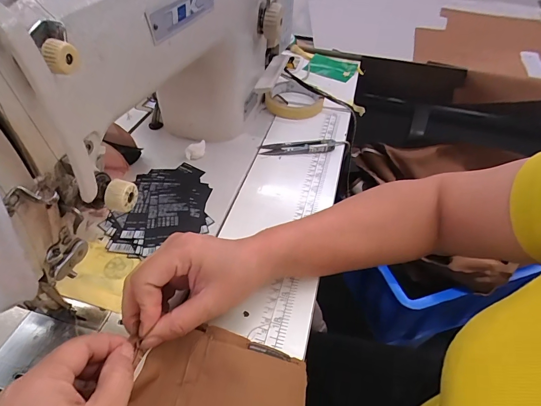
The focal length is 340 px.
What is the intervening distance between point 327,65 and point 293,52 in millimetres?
89

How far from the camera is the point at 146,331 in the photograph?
238 millimetres

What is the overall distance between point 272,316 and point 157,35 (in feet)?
0.784

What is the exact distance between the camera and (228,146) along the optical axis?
45.7 centimetres

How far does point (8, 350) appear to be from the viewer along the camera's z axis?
26.3 centimetres

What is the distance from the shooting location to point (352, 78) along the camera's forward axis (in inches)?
23.60

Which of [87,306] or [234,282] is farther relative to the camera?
[87,306]

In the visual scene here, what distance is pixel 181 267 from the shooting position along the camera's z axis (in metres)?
0.243

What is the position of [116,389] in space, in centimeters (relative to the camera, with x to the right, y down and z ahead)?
(-8.8, 10.6, 19.4)

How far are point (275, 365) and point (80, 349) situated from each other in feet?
0.441

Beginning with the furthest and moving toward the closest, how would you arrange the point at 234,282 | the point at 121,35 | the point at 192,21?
the point at 192,21 → the point at 234,282 → the point at 121,35

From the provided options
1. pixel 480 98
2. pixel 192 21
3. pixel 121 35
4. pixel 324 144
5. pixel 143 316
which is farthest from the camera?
pixel 480 98

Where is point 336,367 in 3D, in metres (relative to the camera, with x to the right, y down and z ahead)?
(0.085, 0.210, 0.436)

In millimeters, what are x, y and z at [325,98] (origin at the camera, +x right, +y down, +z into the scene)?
(85, -161, 523)

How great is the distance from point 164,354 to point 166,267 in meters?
0.070

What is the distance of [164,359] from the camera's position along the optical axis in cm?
25.2

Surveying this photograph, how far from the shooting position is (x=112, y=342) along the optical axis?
0.226m

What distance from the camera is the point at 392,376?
1.393ft

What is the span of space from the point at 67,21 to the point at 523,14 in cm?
101.5

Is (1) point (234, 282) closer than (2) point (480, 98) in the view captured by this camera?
Yes

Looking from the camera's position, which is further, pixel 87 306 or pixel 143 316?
pixel 87 306

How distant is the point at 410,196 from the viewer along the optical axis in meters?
0.311

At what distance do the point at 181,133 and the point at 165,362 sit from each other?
0.302m
